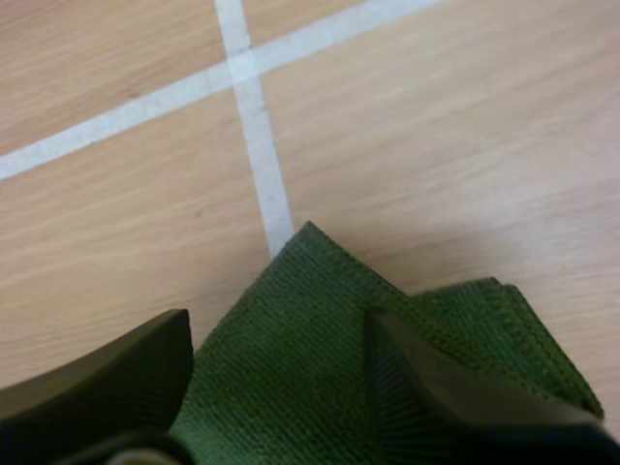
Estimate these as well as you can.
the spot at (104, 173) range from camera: 173 mm
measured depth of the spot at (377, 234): 141 mm
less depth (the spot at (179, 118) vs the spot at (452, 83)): The spot at (452, 83)
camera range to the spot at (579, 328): 123 mm
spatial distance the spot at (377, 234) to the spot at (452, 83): 61 mm
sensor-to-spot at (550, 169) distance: 127 mm
